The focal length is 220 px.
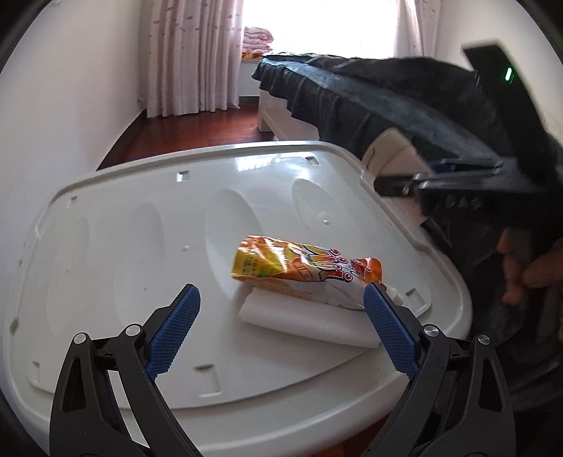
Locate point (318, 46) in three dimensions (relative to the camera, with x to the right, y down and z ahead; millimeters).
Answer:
(366, -1881, 1623)

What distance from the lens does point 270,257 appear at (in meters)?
0.18

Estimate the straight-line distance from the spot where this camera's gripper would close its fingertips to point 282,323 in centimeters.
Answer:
5.7

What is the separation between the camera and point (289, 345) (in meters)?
0.16

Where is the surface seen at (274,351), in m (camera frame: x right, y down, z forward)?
(-0.007, 0.102, 0.159)

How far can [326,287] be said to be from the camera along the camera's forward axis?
17.8cm

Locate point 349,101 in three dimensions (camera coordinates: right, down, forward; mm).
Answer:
(148, -283, 405)

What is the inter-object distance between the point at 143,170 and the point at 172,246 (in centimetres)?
19.4

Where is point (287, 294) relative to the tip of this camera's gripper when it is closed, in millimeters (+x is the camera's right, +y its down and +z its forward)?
(4, 22, 49)

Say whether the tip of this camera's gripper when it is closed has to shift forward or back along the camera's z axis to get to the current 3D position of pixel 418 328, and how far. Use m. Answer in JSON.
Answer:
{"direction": "back", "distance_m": 0.062}

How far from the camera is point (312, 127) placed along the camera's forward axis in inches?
25.36

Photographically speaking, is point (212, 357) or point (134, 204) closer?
point (212, 357)

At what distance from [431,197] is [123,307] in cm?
26.5

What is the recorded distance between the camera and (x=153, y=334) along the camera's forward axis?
6.5 cm

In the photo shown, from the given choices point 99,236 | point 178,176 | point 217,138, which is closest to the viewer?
point 99,236

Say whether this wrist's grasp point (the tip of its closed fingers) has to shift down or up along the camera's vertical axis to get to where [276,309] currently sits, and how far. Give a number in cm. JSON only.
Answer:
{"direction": "down", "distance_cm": 3.3}

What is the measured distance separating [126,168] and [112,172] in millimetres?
31

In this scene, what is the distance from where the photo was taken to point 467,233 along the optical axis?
0.22 m

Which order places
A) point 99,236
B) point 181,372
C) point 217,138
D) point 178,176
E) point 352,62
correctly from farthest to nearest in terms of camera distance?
point 217,138, point 352,62, point 178,176, point 99,236, point 181,372

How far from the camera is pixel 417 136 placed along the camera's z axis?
27.3 centimetres

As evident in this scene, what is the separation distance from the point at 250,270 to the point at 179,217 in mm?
136

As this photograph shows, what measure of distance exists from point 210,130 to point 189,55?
0.72m

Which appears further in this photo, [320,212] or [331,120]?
[331,120]

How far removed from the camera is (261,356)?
0.15m

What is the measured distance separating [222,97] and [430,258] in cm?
185.0

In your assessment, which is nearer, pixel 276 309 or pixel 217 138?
pixel 276 309

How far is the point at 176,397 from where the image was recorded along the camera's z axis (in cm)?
11.6
